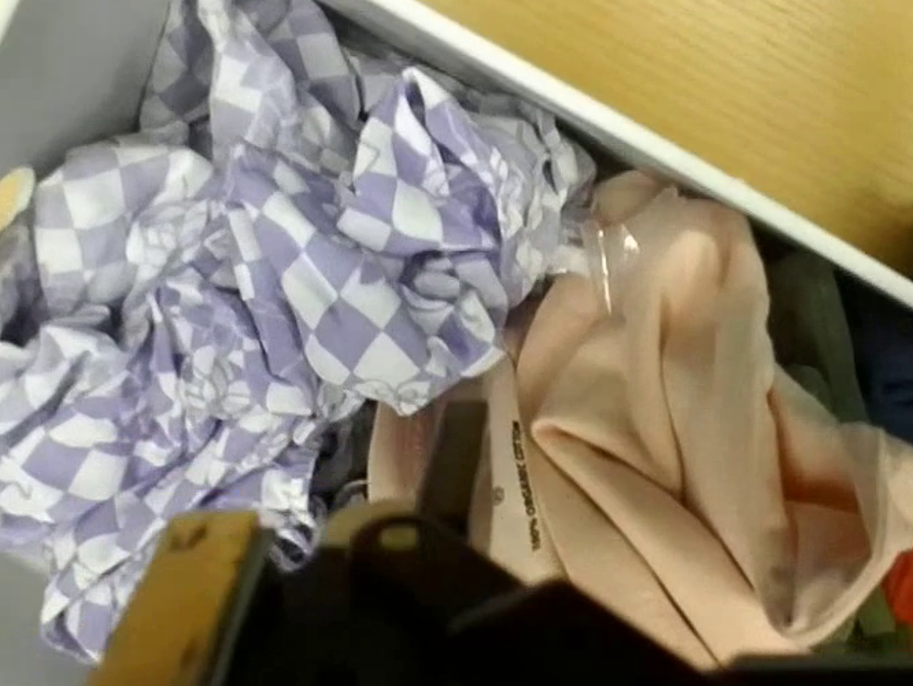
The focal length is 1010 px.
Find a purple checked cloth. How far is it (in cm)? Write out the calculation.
Pixel: (265, 264)
Edge pixels: (36, 190), (351, 415)
Span in pixels = sqrt((351 - 36)^2 + (415 - 190)^2) = 387 px
Real span ≈ 11.6 cm
Distance = focal length * real span / span in pixels = 1010 * 11.6 / 387 = 30.3 cm
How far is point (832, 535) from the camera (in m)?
0.24
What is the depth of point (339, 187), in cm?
29.8
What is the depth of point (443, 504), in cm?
12.6
